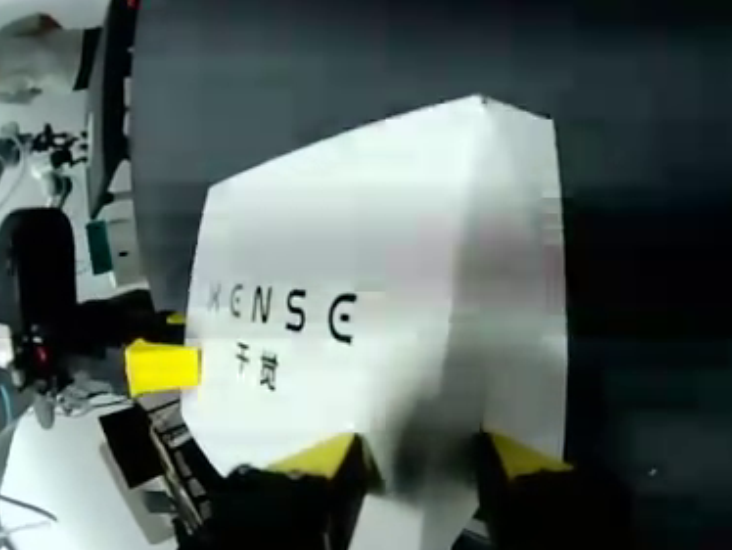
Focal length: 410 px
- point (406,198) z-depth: 10.4 cm
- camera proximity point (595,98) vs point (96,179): Point (595,98)
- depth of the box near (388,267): 10.6 cm
